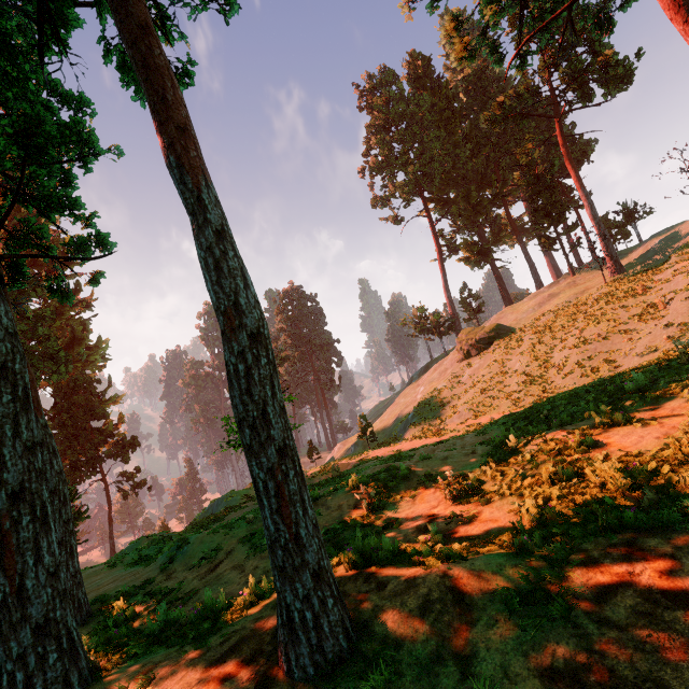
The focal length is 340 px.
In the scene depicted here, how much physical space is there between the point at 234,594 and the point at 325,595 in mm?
5638

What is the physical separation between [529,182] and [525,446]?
149 ft

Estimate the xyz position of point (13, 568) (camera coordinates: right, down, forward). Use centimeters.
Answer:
(-443, 301, 461)

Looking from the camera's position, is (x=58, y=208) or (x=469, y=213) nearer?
(x=58, y=208)

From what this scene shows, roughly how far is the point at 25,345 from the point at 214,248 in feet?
125

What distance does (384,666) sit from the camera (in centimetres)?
342

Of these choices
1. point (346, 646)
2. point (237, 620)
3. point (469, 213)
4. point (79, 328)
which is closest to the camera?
point (346, 646)

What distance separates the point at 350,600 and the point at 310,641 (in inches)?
45.9

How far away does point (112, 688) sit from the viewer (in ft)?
14.5

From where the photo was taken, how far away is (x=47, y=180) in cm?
1327

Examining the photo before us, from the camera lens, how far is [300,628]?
371 cm

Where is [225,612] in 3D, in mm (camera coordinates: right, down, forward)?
(-2052, 4614, 5941)

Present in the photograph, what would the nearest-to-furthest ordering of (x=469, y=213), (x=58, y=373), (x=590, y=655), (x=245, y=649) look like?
(x=590, y=655)
(x=245, y=649)
(x=58, y=373)
(x=469, y=213)

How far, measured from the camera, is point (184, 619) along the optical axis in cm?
654

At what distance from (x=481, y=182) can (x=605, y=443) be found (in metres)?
55.6

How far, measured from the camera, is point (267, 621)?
4902 mm

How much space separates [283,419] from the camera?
4285mm

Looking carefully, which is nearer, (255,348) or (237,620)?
(255,348)

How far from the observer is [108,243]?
13695 mm

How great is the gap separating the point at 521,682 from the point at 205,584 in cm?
888

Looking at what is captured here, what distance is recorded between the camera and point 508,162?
49562 millimetres

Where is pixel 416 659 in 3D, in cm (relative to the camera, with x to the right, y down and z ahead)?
(74, 326, 357)
